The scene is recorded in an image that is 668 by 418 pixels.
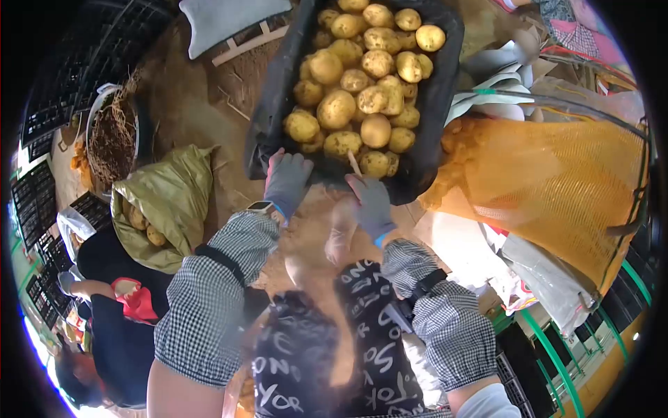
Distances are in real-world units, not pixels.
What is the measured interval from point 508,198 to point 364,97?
22.84 inches

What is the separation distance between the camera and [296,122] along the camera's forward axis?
1.366ft

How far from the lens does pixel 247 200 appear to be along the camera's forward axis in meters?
0.725

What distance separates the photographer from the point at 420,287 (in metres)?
0.312

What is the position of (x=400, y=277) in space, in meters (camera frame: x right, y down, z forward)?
(0.106, 0.110, 0.344)

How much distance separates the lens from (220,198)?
72.1 centimetres

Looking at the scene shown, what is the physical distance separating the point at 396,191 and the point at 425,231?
1.601 ft

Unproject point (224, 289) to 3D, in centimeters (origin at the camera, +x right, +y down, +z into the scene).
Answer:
(-11.7, 7.9, 19.0)

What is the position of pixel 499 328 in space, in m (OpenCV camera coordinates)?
(1.412, 1.003, 1.271)

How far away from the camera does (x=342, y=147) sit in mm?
454

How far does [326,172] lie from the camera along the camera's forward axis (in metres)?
0.471

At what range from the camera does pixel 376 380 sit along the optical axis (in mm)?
316

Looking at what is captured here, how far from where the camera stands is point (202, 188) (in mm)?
616

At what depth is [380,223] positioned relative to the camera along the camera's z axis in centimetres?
39.6

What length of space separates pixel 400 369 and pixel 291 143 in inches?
21.22

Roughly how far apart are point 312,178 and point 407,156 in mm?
241
